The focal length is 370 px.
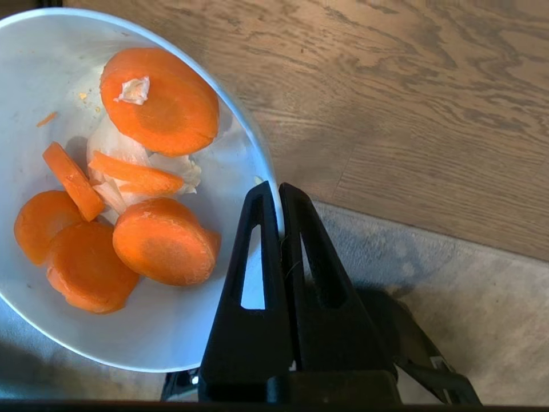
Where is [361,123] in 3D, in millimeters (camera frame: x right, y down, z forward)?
(137, -129, 592)

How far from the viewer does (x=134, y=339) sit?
0.14 metres

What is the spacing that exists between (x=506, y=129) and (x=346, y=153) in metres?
0.25

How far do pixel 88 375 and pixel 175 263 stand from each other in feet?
3.33

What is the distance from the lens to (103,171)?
140 mm

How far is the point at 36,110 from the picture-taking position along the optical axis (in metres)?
0.14

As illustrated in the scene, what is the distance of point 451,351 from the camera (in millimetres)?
879

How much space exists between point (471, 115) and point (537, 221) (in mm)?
260

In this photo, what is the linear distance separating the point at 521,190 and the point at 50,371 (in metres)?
1.15

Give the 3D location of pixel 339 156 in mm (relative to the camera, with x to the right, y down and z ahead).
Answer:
(107, -82, 621)

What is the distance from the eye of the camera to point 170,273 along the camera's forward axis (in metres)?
0.14

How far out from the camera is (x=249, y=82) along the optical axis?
0.56 metres

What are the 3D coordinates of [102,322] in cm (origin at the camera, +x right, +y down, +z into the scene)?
(-6.7, 4.5, 13.8)

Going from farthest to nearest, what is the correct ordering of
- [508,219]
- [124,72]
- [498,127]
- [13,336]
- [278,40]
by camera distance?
[13,336] > [508,219] > [498,127] > [278,40] > [124,72]

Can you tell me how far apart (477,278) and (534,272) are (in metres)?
0.10

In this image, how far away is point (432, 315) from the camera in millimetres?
818

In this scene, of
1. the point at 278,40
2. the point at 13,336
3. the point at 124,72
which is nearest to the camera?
the point at 124,72

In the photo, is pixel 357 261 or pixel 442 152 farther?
pixel 357 261

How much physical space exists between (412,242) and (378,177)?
6.34 inches

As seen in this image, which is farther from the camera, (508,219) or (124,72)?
(508,219)

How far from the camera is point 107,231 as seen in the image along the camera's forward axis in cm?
14.7

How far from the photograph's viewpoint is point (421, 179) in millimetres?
645

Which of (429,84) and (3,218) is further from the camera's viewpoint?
(429,84)
